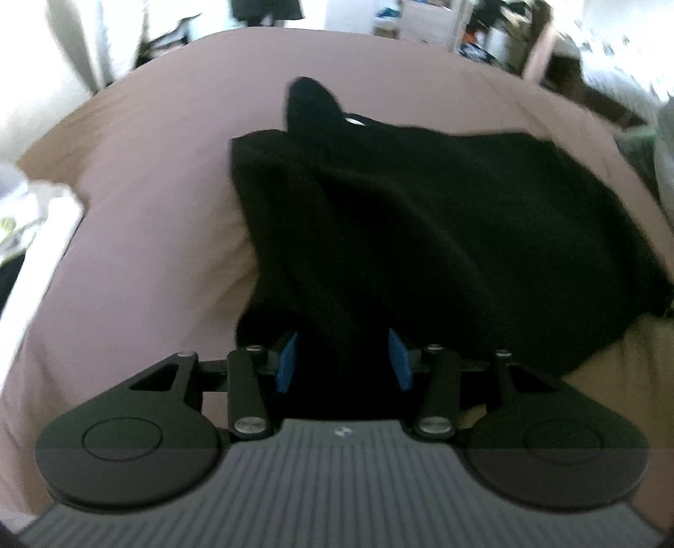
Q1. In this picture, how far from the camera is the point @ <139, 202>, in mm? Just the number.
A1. 198

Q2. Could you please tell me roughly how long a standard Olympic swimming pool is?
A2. A standard Olympic swimming pool is 50 metres long.

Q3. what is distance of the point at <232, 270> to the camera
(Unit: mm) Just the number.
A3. 175

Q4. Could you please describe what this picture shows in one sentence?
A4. A black two-fingered gripper is positioned over a piece of dark cloth lying on a mauve-brown fabric-covered surface, with blurry household clutter in the background.

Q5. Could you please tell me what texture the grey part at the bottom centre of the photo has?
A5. It has a ridged texture with parallel lines running along it.

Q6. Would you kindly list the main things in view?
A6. A black gripper, dark cloth, a mauve-brown sheet and background clutter.

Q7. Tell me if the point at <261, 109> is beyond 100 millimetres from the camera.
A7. yes

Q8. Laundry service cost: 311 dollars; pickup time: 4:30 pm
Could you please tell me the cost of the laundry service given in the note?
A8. 311 dollars

